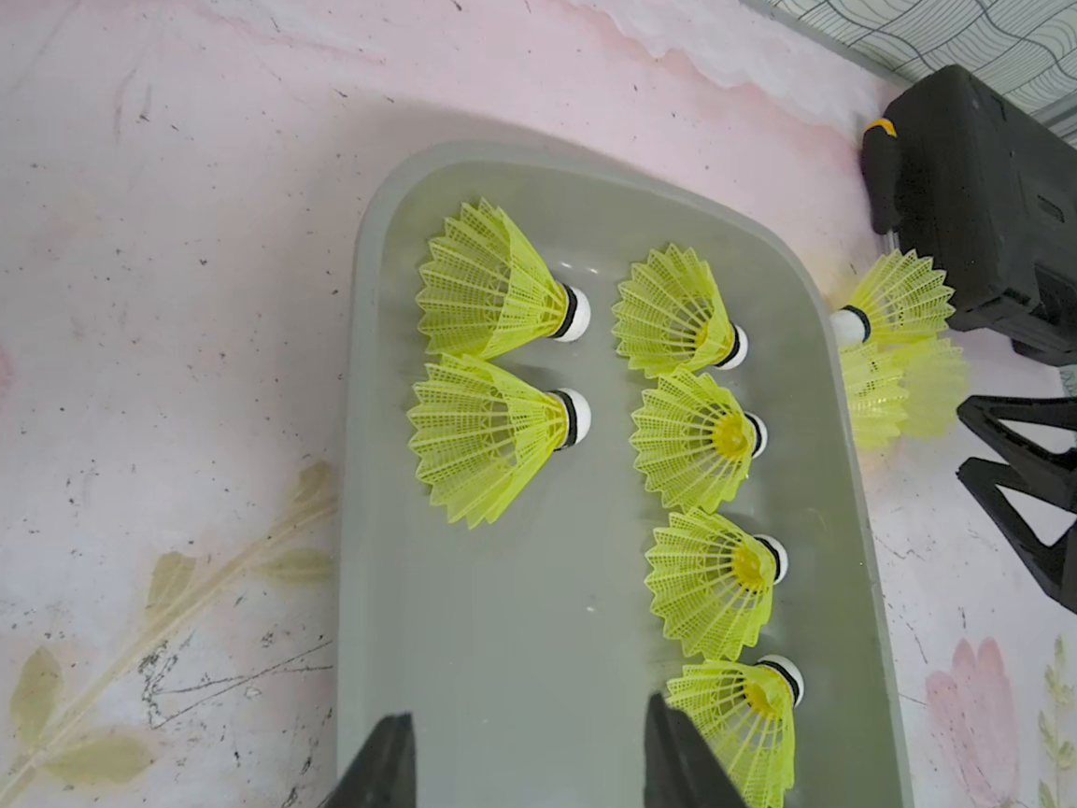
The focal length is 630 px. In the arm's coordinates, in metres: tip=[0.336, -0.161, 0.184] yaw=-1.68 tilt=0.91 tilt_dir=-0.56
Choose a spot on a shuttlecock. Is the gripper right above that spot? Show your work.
Shuttlecock: pixel (492, 427)
Where the gripper would land: (353, 690)
Error right in the image ≈ 0.049 m
Error up in the image ≈ 0.084 m
Image right, in the arm's axes = (cos(yaw), sin(yaw)) = (cos(-1.68), sin(-1.68)) = (-0.109, -0.994)
Image up, in the arm's axes = (-sin(yaw), cos(yaw)) = (0.994, -0.109)
Move = error right · image right + error up · image up = 0.049 · (-0.109, -0.994) + 0.084 · (0.994, -0.109) = (0.078, -0.058) m
Target = tip + move = (0.336, -0.161) + (0.078, -0.058) = (0.414, -0.219) m
Length of the move = √(0.078² + (-0.058)²) = 0.097 m
Lined up (within 0.02 m)? 0.097 ≥ 0.02, so no
